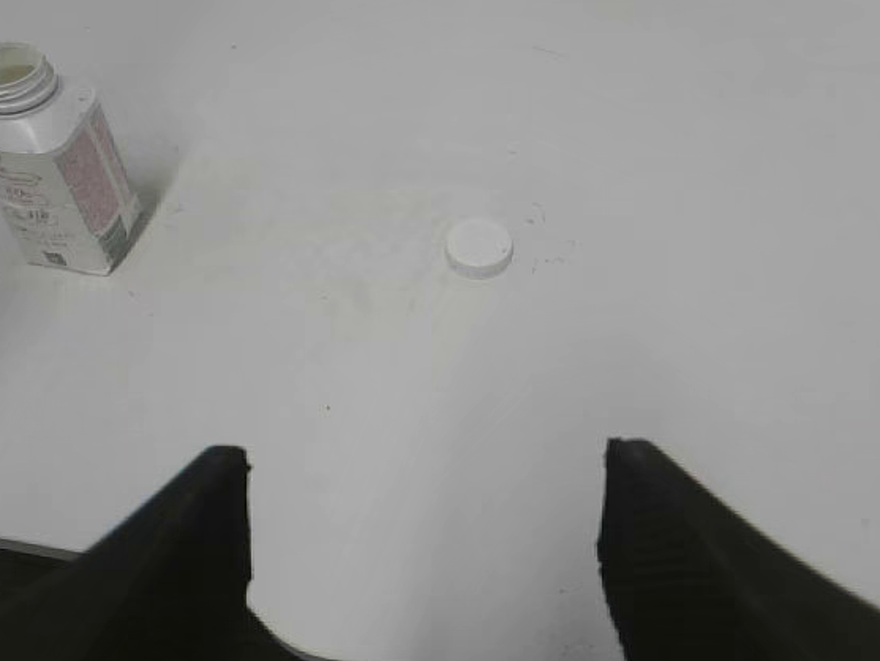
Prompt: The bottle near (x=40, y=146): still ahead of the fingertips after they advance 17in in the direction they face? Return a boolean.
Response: False

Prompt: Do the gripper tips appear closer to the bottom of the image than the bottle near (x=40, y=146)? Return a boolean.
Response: True

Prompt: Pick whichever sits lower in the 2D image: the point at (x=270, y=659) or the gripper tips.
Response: The point at (x=270, y=659)

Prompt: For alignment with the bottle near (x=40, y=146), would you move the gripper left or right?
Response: Left

